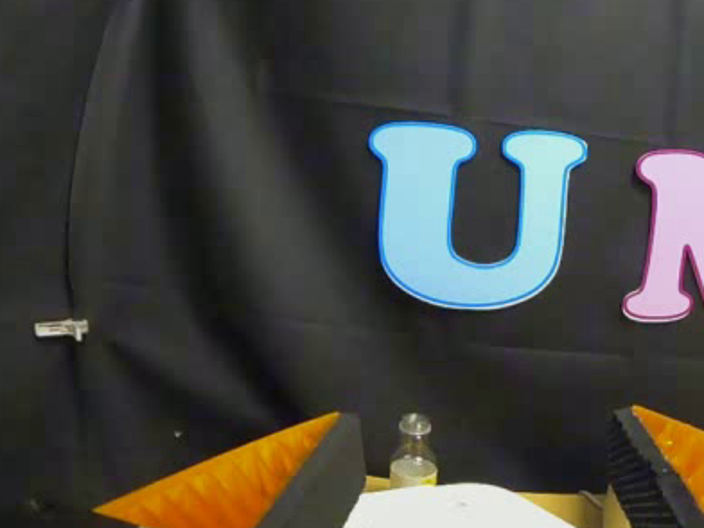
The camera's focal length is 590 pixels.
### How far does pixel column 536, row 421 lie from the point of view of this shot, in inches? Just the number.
34.4

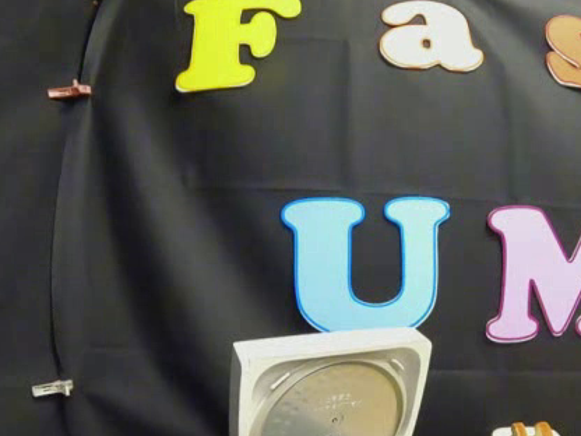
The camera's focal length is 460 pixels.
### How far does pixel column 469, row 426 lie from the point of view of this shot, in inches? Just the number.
30.5

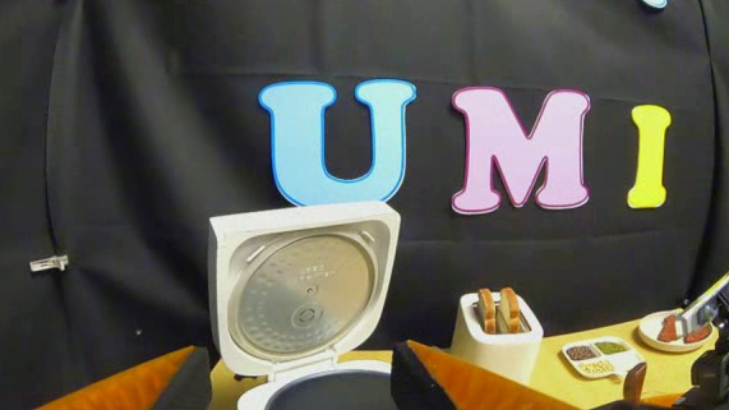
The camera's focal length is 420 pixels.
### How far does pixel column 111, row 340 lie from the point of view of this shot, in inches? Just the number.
32.5

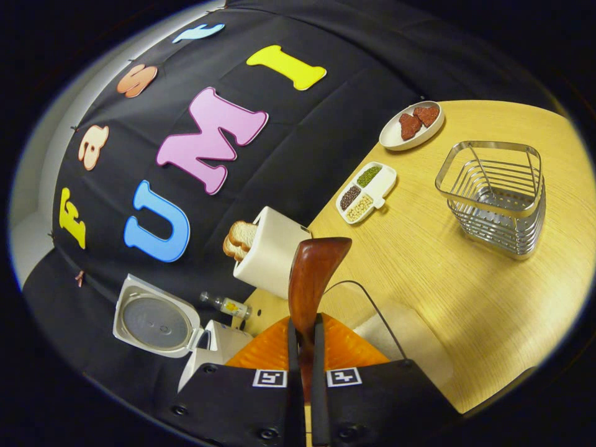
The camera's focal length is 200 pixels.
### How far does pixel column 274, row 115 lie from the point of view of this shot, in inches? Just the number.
22.9

